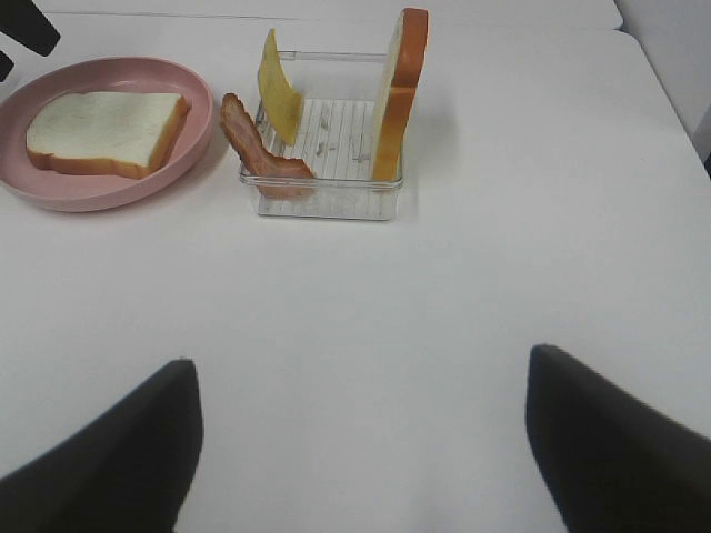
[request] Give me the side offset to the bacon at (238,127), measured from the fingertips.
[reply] Looks like 3.3 in to the left.
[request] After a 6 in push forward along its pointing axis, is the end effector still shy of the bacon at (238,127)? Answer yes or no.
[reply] Yes.
